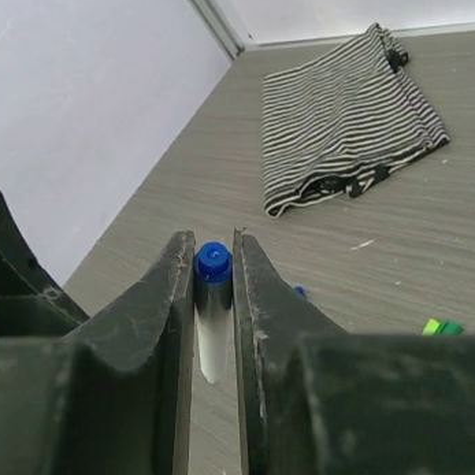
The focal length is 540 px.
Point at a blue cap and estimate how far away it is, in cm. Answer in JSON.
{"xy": [212, 266], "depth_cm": 13.3}
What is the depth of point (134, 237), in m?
0.777
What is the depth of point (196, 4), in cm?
95.7
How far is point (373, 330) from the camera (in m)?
0.472
